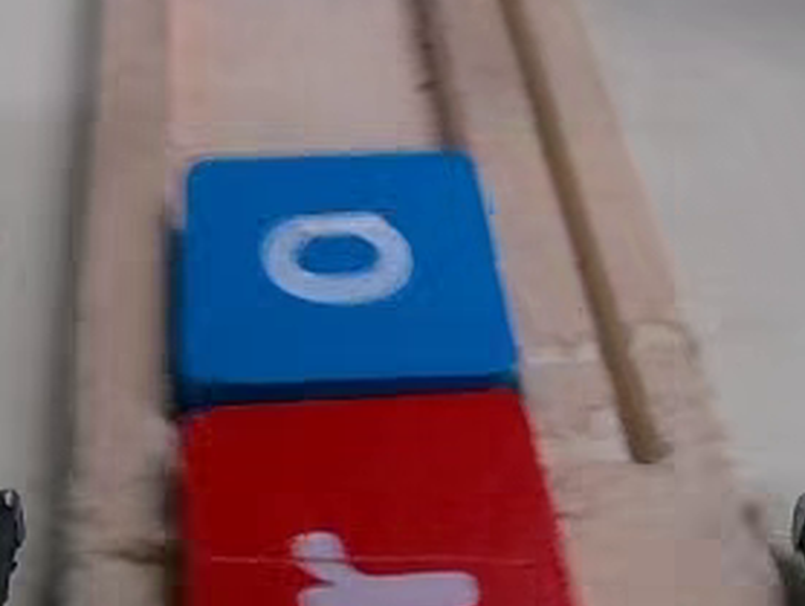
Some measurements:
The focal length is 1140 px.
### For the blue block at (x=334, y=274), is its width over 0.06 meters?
no

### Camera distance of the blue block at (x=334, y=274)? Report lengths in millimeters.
109 millimeters

